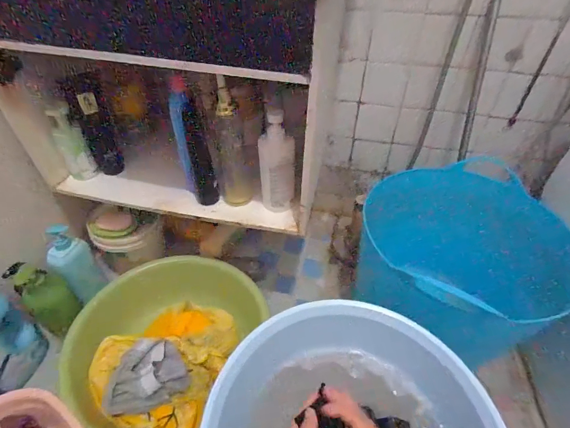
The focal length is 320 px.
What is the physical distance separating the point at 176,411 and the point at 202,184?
43.9 cm

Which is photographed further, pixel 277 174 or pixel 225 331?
pixel 225 331

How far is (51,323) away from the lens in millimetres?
771

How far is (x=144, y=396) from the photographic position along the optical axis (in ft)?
1.939

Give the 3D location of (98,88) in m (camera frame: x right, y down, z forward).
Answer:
(-0.366, -0.246, 0.634)

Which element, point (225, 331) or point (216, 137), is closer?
point (216, 137)

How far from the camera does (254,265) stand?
95.9 cm

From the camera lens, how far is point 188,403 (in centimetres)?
63.5

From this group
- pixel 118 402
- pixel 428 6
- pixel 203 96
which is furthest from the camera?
pixel 428 6

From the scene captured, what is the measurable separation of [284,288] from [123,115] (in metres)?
0.615

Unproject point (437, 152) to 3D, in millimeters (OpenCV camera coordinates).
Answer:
(425, -172, 899)

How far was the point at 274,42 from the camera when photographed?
0.395 m

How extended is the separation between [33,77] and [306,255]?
0.759 metres

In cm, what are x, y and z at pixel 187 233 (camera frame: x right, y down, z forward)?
(-27.5, 5.5, 91.3)

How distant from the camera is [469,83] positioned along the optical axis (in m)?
0.762

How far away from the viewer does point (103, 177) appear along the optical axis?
73.3 centimetres

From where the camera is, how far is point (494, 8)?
2.194 ft

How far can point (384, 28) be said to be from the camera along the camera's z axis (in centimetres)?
76.0

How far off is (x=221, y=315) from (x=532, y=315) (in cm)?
71.6

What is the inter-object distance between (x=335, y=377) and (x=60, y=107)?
72.6cm

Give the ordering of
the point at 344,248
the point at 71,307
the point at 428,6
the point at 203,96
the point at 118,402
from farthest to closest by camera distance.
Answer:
the point at 344,248 > the point at 71,307 > the point at 428,6 > the point at 118,402 > the point at 203,96

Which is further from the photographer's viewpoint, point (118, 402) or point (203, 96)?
point (118, 402)

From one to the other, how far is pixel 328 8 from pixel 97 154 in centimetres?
62.9
